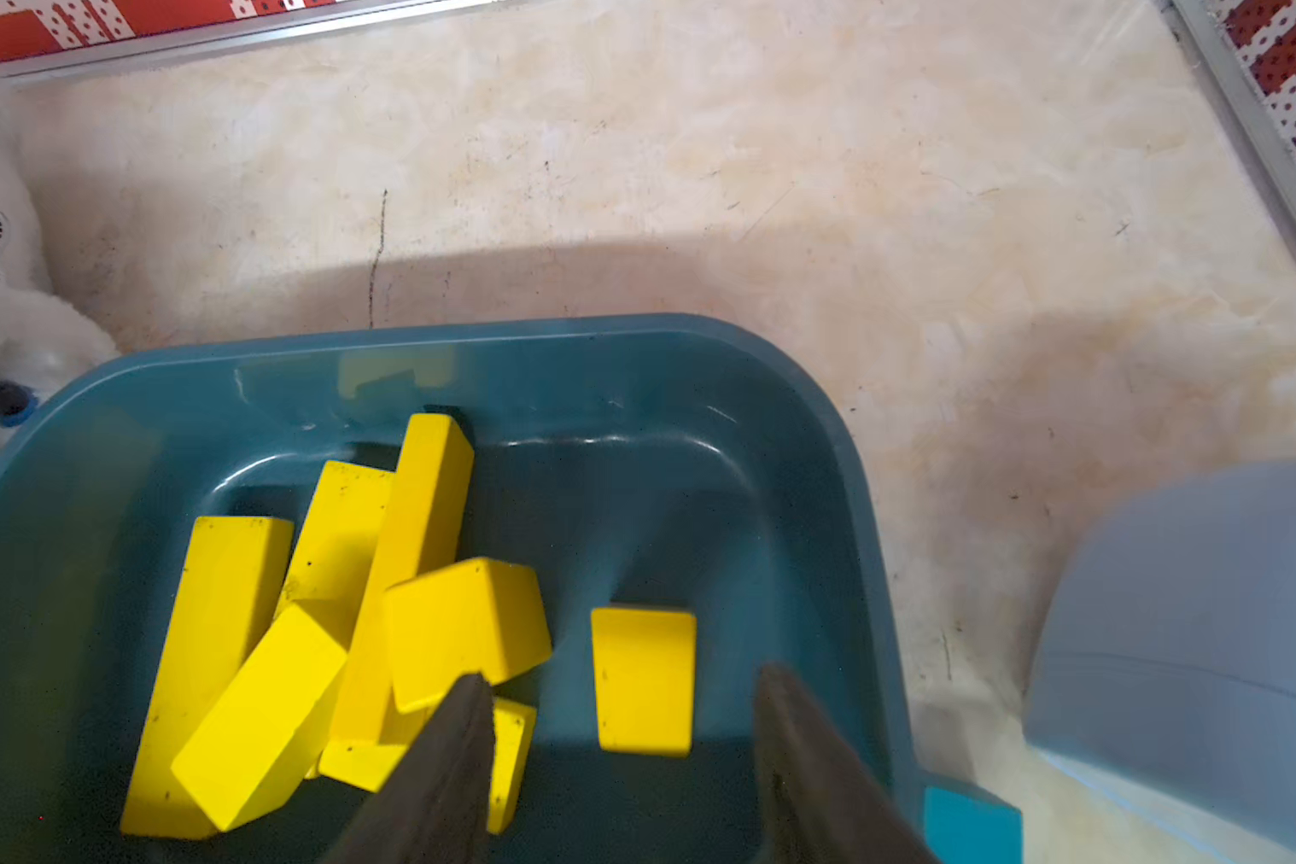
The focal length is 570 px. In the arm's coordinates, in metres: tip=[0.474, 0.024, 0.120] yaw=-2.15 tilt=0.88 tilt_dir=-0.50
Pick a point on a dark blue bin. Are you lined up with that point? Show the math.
Dark blue bin: at (500, 334)
Spot straight below the gripper: (644, 693)
Offset right in the image ≈ -0.037 m
Offset up in the image ≈ 0.086 m
Image right, in the arm's axes = (cos(yaw), sin(yaw)) = (cos(-2.15), sin(-2.15)) = (-0.547, -0.837)
Image up, in the arm's axes = (-sin(yaw), cos(yaw)) = (0.837, -0.547)
Move = offset right * image right + offset up * image up = -0.037 * (-0.547, -0.837) + 0.086 * (0.837, -0.547) = (0.092, -0.016) m
Goal = tip + move = (0.474, 0.024) + (0.092, -0.016) = (0.566, 0.008) m
Length of the move = sqrt(0.092^2 + (-0.016)^2) = 0.093 m
Lined up (within 0.02 m)? 0.093 >= 0.02, so no
